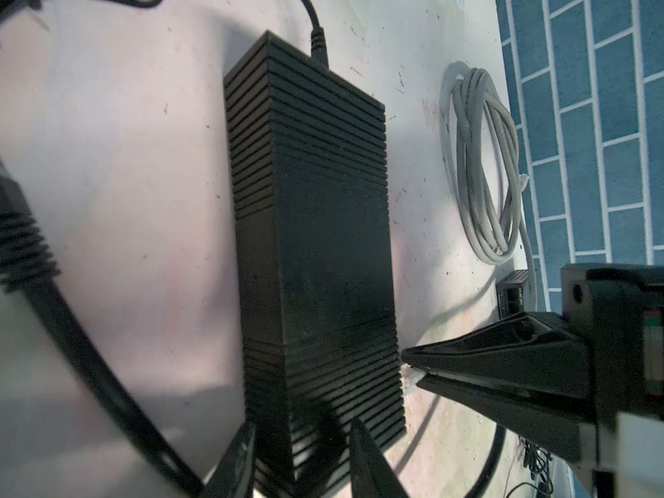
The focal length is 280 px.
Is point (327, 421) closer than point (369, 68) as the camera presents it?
Yes

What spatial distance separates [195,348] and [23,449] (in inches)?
1.70

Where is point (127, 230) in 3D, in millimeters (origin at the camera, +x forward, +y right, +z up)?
(75, -60, 5)

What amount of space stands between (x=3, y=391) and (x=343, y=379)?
0.092 m

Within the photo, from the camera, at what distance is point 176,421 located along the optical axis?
0.078 m

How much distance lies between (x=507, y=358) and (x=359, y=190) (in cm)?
9.5

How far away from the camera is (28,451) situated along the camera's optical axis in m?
0.054

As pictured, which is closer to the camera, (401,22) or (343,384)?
(343,384)

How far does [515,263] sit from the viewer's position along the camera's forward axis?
425 mm

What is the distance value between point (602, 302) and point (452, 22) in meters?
0.292

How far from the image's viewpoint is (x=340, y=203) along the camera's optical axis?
10.8cm

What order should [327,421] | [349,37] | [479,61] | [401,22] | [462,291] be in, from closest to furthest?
1. [327,421]
2. [349,37]
3. [401,22]
4. [462,291]
5. [479,61]

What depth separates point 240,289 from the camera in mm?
98

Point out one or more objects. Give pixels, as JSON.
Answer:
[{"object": "grey cable coil", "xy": [478, 172]}]

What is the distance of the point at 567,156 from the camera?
500mm

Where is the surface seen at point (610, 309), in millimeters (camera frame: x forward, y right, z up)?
(110, 98, -21)

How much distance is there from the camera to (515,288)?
1.098 ft

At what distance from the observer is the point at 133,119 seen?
8.0 centimetres
